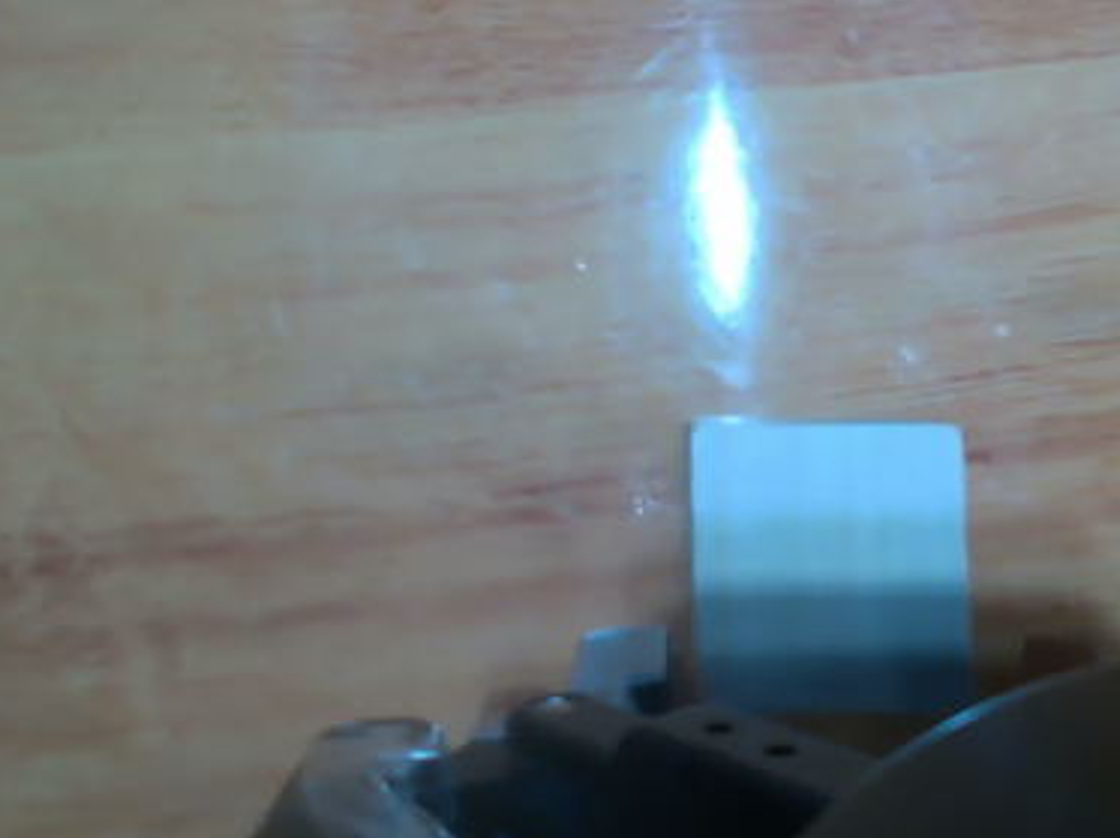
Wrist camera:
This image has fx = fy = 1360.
- true width of the block near (827, 557) (cm): 6
- depth reading for the block near (827, 557) (cm): 29
